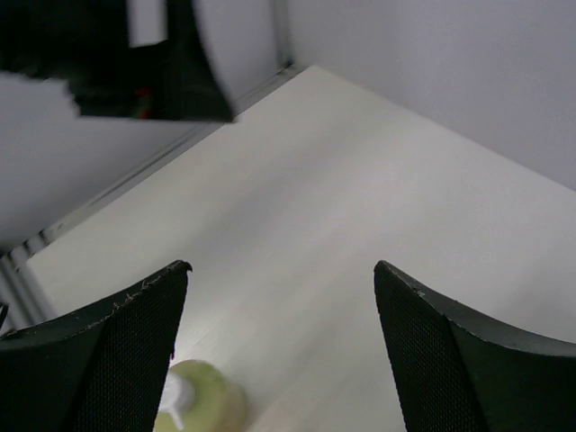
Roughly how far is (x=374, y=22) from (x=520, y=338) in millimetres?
685

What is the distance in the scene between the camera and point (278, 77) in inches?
33.60

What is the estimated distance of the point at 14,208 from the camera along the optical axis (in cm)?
61.3

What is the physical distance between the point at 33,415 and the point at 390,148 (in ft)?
2.16

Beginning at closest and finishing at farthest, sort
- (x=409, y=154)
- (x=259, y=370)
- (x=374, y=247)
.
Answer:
1. (x=259, y=370)
2. (x=374, y=247)
3. (x=409, y=154)

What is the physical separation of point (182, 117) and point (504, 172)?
0.57 meters

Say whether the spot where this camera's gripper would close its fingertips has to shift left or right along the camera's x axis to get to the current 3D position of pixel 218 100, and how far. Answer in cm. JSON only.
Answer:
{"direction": "left", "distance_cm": 5.2}

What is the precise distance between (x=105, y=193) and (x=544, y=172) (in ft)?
2.56

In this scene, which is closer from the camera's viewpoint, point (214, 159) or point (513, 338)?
point (513, 338)

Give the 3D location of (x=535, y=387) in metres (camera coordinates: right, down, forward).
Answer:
(0.039, 0.026, 0.055)

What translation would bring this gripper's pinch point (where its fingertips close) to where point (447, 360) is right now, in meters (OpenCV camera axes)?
(0.042, 0.014, -0.065)

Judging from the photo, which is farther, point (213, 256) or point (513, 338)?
point (213, 256)

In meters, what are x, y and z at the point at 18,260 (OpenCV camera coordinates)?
(-0.457, 0.070, 0.591)

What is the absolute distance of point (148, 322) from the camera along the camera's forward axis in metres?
0.11

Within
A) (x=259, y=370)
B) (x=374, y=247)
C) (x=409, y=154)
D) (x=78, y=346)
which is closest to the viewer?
(x=78, y=346)

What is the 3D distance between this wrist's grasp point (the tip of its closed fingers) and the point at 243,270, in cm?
39.6

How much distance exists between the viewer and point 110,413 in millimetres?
87

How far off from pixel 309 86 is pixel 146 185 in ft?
1.34

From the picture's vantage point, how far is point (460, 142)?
2.122 ft

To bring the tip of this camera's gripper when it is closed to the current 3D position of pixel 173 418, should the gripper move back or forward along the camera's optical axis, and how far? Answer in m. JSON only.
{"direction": "forward", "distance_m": 0.137}

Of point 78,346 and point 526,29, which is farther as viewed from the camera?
point 526,29

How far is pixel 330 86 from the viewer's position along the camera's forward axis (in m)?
0.78

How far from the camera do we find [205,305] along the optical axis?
50.8 centimetres

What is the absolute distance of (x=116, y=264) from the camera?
0.56 meters

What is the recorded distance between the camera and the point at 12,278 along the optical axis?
1.858 ft

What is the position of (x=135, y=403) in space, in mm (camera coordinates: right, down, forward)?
(-44, 53, 100)

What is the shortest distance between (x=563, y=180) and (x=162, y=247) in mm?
660
